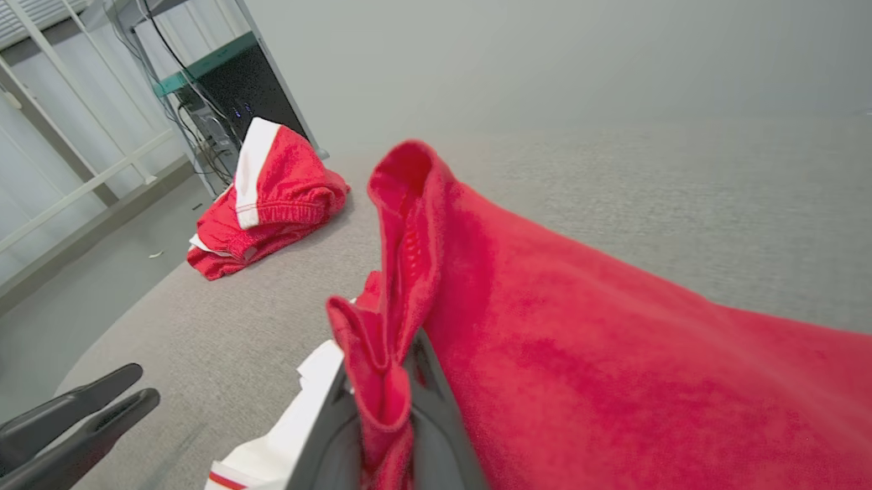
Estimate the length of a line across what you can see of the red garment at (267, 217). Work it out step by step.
Physical size ≈ 13.4 cm
Edge pixels: (240, 268), (308, 143)
Apparent size = √((308 − 240)² + (268 − 143)²) = 142 px
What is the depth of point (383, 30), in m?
0.696
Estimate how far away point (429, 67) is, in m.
0.689
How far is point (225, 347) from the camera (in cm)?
30.3
